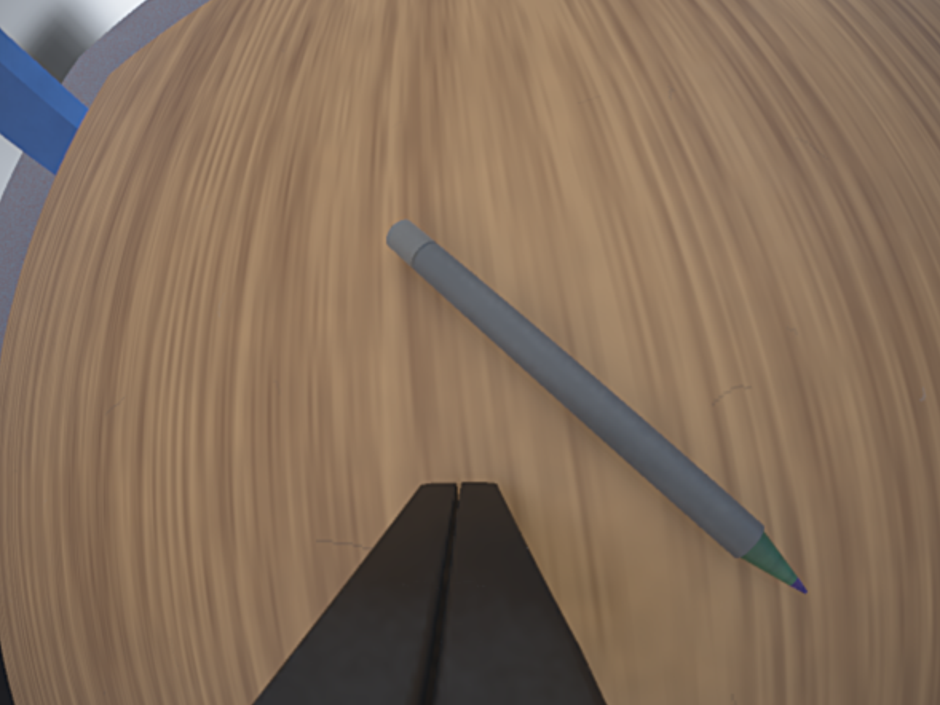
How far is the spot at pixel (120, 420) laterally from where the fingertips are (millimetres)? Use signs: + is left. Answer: +136
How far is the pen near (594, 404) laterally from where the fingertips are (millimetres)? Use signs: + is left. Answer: -28
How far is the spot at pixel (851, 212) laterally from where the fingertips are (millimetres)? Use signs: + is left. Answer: -108
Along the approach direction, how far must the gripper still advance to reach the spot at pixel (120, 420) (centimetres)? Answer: 3.6
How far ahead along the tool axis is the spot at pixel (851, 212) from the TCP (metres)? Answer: 0.021
